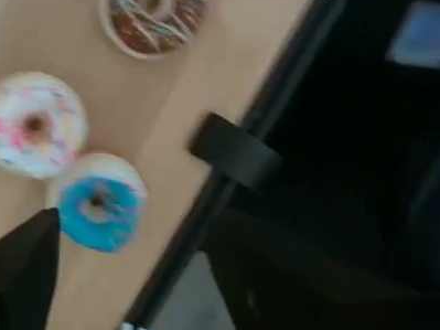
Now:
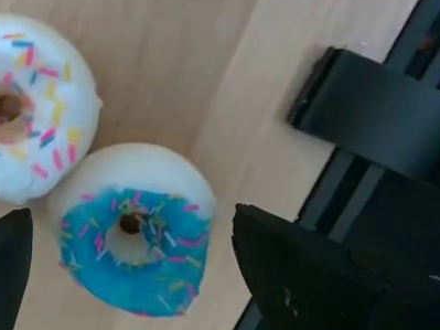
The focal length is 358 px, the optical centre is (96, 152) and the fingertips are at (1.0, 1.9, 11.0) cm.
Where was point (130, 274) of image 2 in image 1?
[94, 227]
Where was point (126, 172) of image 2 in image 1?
[99, 169]
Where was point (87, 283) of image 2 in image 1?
[69, 230]
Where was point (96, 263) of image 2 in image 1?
[75, 219]
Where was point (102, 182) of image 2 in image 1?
[86, 173]
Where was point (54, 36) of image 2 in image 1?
[69, 90]
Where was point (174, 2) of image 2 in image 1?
[131, 80]
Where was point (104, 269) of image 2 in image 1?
[79, 223]
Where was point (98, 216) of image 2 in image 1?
[82, 192]
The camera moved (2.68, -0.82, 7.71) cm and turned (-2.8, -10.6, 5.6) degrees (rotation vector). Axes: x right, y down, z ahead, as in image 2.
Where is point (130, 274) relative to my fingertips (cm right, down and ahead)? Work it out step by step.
In image 1: (94, 227)
Lens distortion: small
Without the rotation = (94, 227) rotated by (2.8, 10.6, -5.6) degrees = (167, 207)
Shift in y = 207 - 274 = -67 px
Pixels from centre = 207 - 152 = 55 px
Depth = (focal length · move down - pixels from centre · move ahead) / shift = (358 · (-0.82) - 55 · 7.71) / (-67) = (-293.56 - 424.05) / (-67) = -717.61 / (-67) = 10.7 cm
Right of the camera = (x - centre x) · depth / focal length = (130 - 96) · 10.7 / 358 = 1.0 cm
Down from the camera = (y - centre y) · depth / focal length = (274 - 152) · 10.7 / 358 = 3.6 cm
Offset = (right, down, depth) - fingertips = (1.0, 3.6, 10.7) - (1.0, 1.9, 11.0) = (0.0, 1.7, -0.3) cm
Between the fingers? maybe
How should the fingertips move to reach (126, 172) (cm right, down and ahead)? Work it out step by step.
In image 1: (99, 169)
Lens distortion: small
Without the rotation = (99, 169) rotated by (2.8, 10.6, -5.6) degrees = (167, 148)
Shift in x = 167 - 126 = 41 px
Pixels from centre = 167 - 96 = 71 px
Depth = (focal length · move right - pixels from centre · move ahead) / shift = (358 · 2.68 - 71 · 7.71) / 41 = (959.44 - 547.41) / 41 = 412.03 / 41 = 10.0 cm
Right of the camera = (x - centre x) · depth / focal length = (126 - 96) · 10.0 / 358 = 0.8 cm
Down from the camera = (y - centre y) · depth / focal length = (172 - 152) · 10.0 / 358 = 0.6 cm
Offset = (right, down, depth) - fingertips = (0.8, 0.6, 10.0) - (1.0, 1.9, 11.0) = (-0.2, -1.3, -1.0) cm
Between the fingers? maybe
